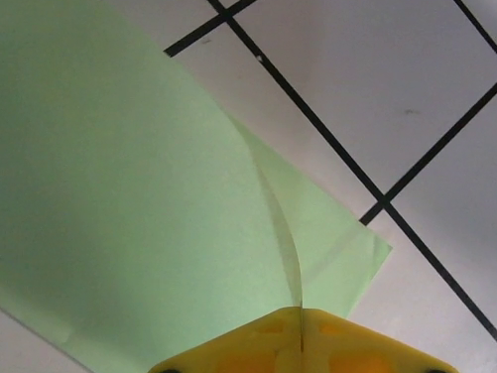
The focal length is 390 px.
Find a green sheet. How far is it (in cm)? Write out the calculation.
Location: (142, 228)
Endpoints: (5, 310), (199, 86)
Size in pixels = sqrt((199 - 5)^2 + (310 - 86)^2) = 296 px
Actual size: about 10.0 cm
Distance from the camera = focal length * actual size / size in pixels = 390 * 10.0 / 296 = 13.2 cm
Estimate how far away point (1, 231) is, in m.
0.127
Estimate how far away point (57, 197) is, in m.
0.133
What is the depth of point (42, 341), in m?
0.126
